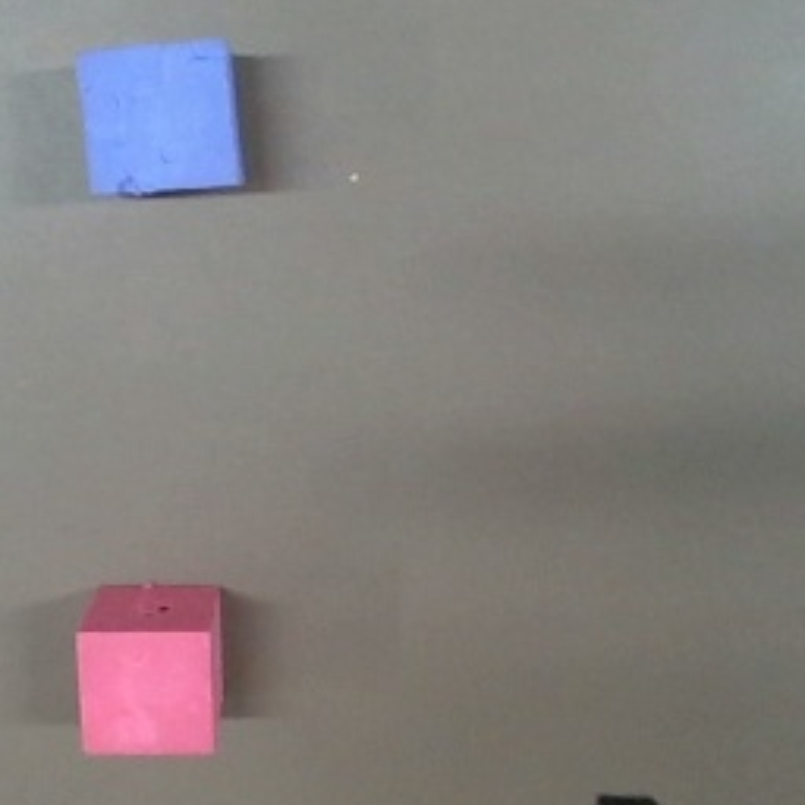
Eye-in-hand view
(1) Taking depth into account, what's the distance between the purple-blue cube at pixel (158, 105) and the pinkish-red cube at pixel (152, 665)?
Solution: approx. 24.3 cm
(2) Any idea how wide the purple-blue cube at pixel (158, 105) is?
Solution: approx. 6.1 cm
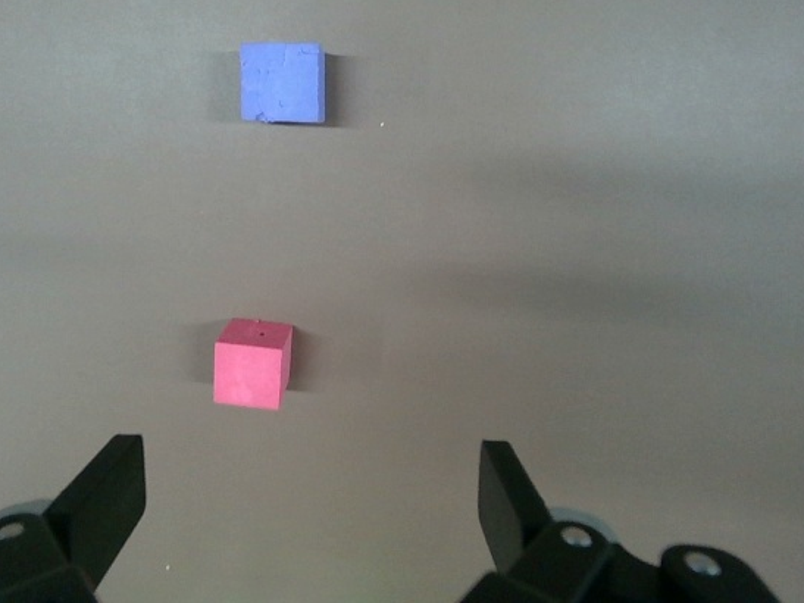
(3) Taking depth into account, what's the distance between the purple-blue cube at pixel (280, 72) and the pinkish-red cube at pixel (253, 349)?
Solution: approx. 23.2 cm
